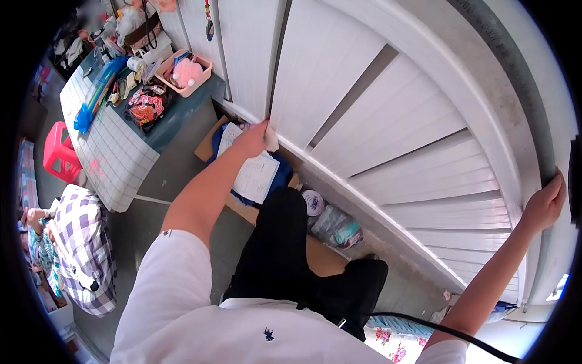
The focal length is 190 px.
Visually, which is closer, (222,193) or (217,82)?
(222,193)

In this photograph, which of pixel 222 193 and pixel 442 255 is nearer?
pixel 222 193

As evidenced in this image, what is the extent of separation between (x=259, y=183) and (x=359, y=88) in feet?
1.93

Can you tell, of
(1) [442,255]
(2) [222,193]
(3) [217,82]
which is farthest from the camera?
(1) [442,255]

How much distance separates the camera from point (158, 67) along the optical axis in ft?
1.06

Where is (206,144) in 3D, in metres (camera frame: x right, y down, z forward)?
(-0.408, -0.166, 0.735)

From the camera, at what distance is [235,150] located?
43.6 centimetres

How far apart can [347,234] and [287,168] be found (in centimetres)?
51.7

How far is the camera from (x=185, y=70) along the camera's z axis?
1.093 feet

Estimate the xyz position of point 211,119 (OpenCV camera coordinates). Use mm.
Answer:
(-378, -264, 700)

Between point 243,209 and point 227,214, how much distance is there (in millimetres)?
113

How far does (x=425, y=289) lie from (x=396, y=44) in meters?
1.96

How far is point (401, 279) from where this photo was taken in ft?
4.04

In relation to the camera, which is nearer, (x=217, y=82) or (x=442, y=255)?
(x=217, y=82)

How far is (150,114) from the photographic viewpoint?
0.34 meters

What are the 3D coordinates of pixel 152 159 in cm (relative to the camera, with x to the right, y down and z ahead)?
(-40.5, -6.2, 39.1)

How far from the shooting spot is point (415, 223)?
0.57 m

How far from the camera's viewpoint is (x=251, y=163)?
773 millimetres

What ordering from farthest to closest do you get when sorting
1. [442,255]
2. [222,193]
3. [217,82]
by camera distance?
[442,255]
[217,82]
[222,193]

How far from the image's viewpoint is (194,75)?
0.35 m

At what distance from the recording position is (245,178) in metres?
0.78

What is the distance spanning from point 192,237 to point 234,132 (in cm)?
63.6

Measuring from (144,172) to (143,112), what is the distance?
164 mm
